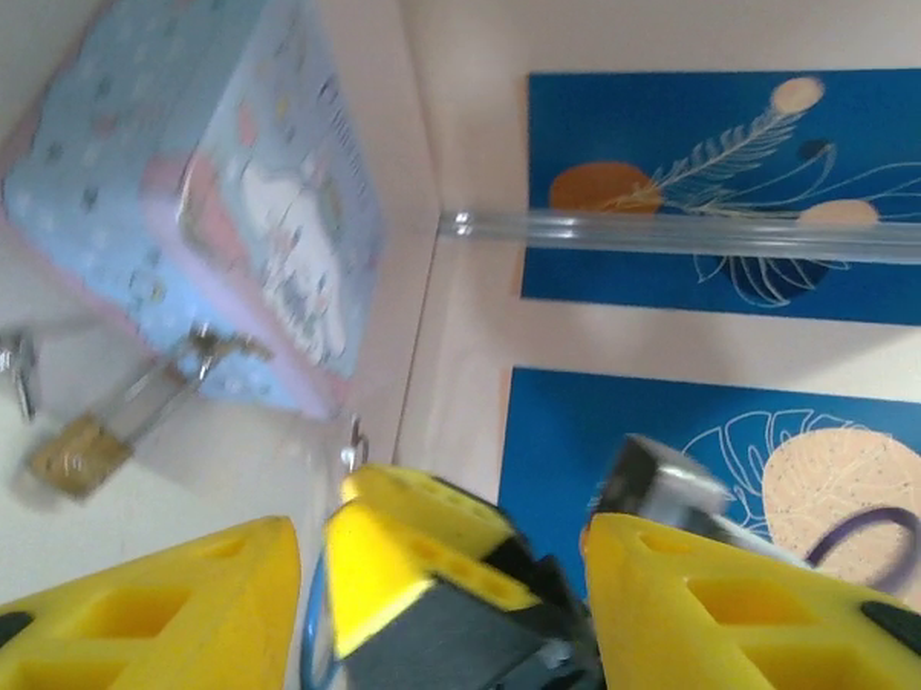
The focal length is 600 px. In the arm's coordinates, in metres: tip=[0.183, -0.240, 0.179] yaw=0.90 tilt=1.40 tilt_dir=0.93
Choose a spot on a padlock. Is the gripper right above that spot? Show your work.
Padlock: at (77, 453)
Going straight down, the gripper lands: left of the picture
Offset right in the picture ≈ 0.082 m
Offset up in the picture ≈ -0.058 m
Picture right, in the arm's axes = (cos(yaw), sin(yaw)) = (cos(0.90), sin(0.90)) = (0.622, 0.783)
Picture up, in the arm's axes = (-sin(yaw), cos(yaw)) = (-0.783, 0.622)
Move = offset right × picture right + offset up × picture up = 0.082 × (0.622, 0.783) + (-0.058) × (-0.783, 0.622) = (0.096, 0.028) m
Goal = tip + move = (0.183, -0.240) + (0.096, 0.028) = (0.279, -0.212) m
Distance to move = √(0.096² + 0.028²) = 0.100 m
Lined up (within 0.02 m)? 0.100 ≥ 0.02, so no
